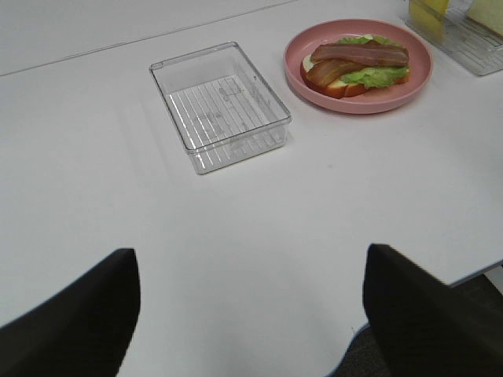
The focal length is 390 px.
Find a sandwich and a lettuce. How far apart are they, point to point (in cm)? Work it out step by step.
Sandwich: pixel (348, 67), depth: about 54.1 cm
Lettuce: pixel (372, 76), depth: about 53.7 cm
Offset across the image: about 3.5 cm
Depth offset = 54.1 - 53.7 = 0.4 cm
Straight-line distance = sqrt(offset across the image^2 + depth offset^2) = sqrt(3.5^2 + 0.4^2) = 3.5 cm
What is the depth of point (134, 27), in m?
0.708
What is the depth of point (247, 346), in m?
0.339
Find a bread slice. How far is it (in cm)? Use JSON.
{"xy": [338, 89], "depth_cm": 53.3}
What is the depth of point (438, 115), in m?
0.519
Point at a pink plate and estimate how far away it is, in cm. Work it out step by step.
Pixel: (387, 98)
Edge pixels: (285, 66), (432, 66)
Size in pixels = 432 - 285 = 147 px
Physical size: about 20.3 cm
Depth = focal length * physical size / size in pixels = 390 * 20.3 / 147 = 53.9 cm
